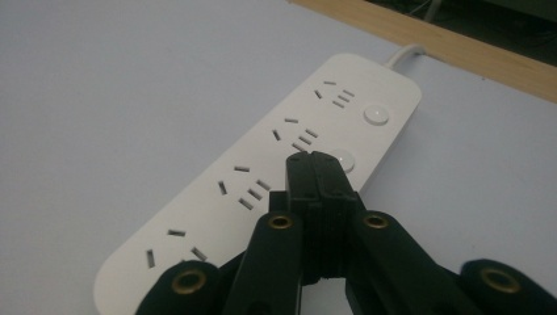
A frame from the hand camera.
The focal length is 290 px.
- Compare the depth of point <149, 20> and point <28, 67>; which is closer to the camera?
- Point <28, 67>
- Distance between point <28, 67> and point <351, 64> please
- 252 millimeters
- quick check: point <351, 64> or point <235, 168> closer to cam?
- Point <235, 168>
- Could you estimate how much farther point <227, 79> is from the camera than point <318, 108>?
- 59 millimeters
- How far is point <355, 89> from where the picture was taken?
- 182 millimeters
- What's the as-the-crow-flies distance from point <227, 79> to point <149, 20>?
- 119 millimeters
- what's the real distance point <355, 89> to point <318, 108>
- 30 millimeters
